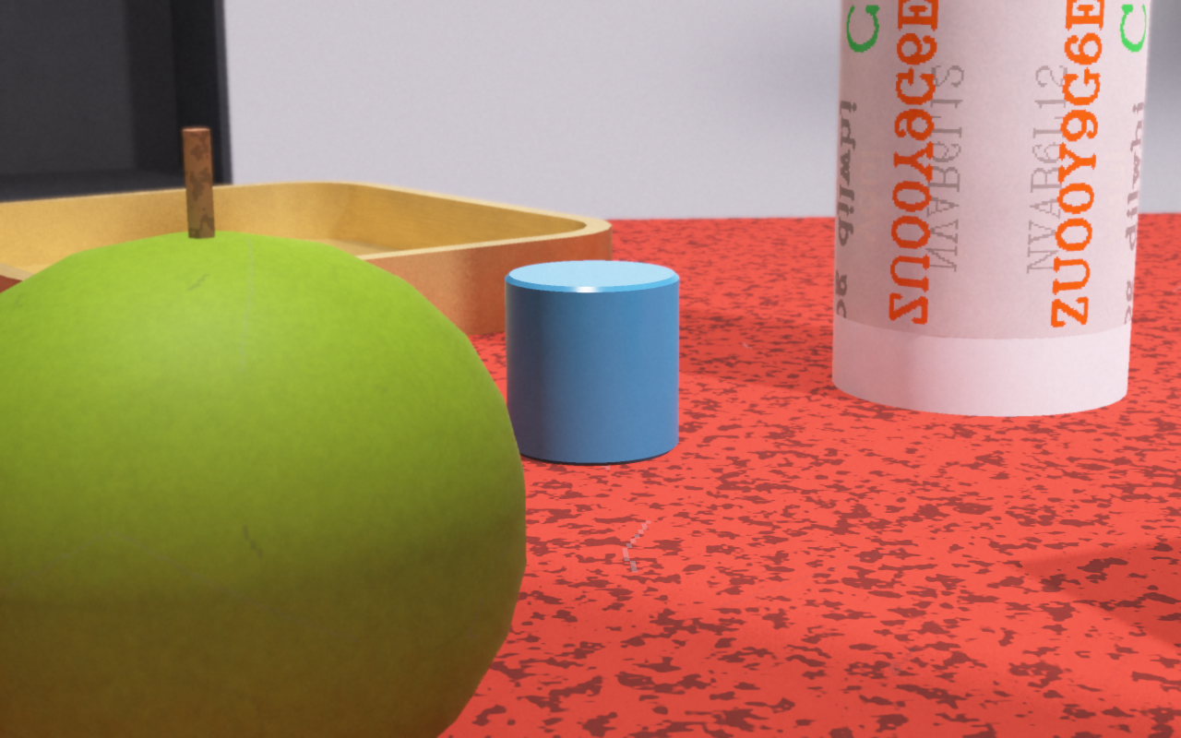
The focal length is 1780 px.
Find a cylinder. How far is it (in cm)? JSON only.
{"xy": [592, 362], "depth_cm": 29.8}
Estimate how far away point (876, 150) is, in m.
0.338
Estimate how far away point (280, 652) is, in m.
0.148
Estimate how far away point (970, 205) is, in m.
0.328
